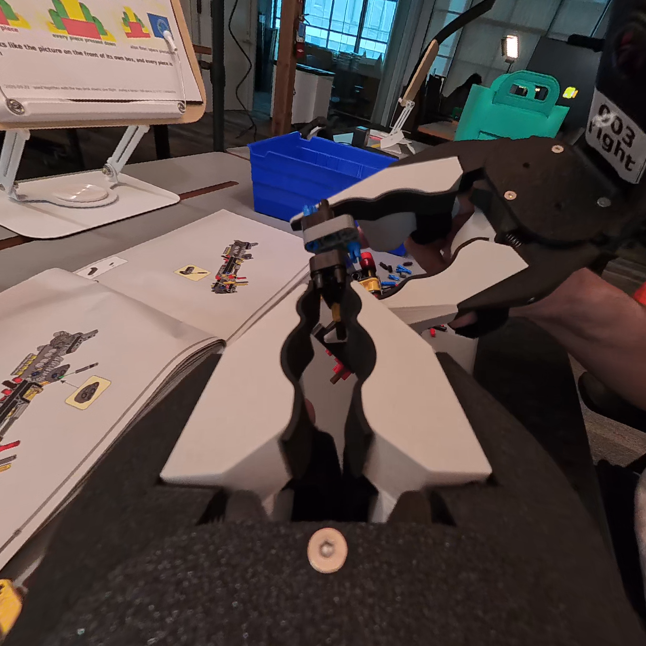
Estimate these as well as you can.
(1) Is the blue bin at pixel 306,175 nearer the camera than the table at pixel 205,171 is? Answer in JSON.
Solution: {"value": true}
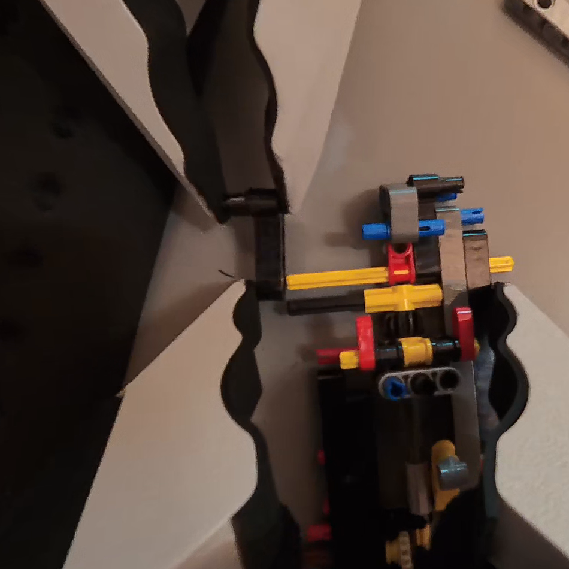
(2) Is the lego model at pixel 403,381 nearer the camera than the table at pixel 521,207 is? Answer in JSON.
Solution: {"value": true}
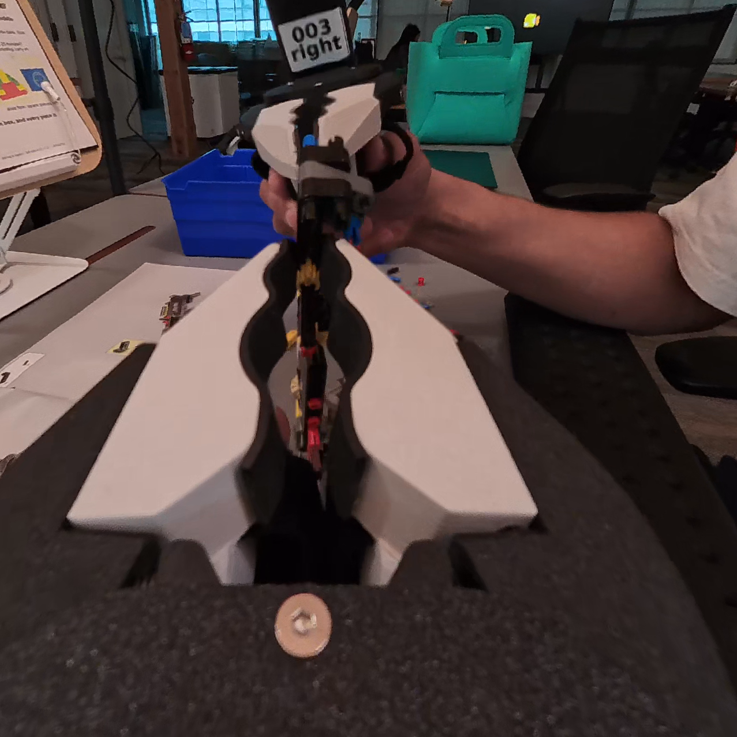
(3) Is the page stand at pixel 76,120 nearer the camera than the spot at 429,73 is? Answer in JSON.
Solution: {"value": true}
